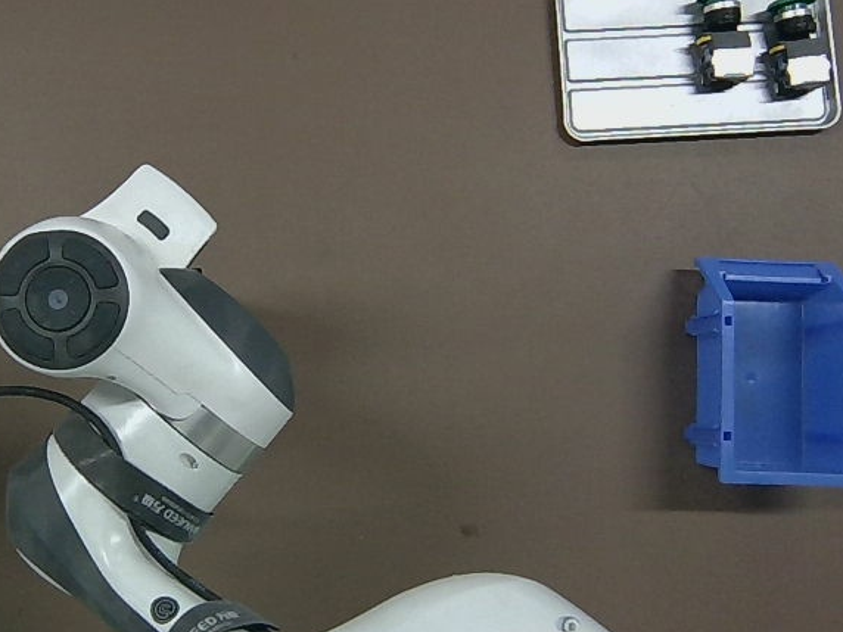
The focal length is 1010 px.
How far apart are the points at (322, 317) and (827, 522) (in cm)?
45.4
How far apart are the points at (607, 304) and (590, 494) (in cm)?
16.0
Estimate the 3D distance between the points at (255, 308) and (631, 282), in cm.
31.8
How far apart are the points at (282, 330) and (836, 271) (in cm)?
45.7
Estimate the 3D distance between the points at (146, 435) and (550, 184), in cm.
48.0
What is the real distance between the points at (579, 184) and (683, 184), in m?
0.088
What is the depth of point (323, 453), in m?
0.841
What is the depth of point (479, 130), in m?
0.869
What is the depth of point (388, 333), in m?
0.850
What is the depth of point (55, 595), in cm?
83.2
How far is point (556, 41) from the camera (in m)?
0.875
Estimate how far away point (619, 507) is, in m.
0.839
